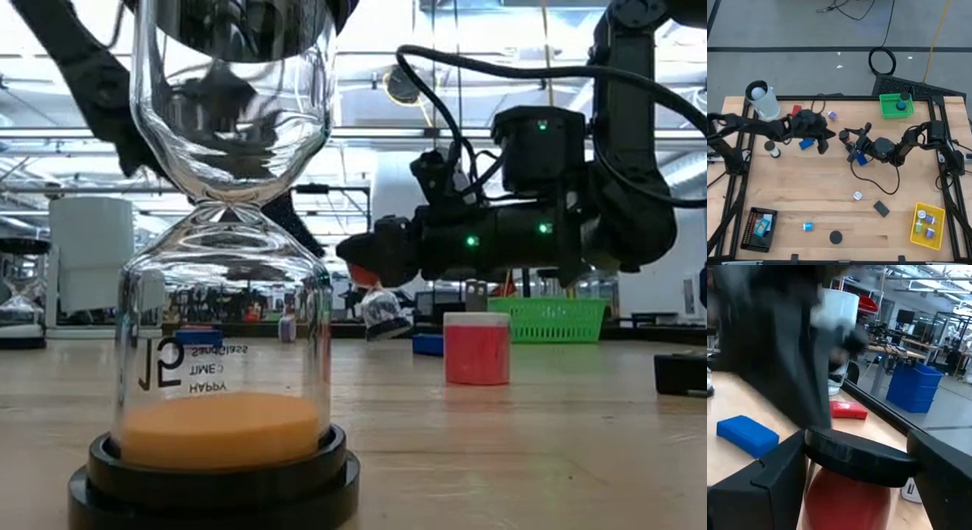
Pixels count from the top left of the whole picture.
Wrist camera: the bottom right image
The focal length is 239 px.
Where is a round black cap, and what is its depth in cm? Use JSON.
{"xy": [851, 457], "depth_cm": 7.9}
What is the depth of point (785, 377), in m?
0.139
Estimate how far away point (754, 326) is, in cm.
13.2
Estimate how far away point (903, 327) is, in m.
5.061
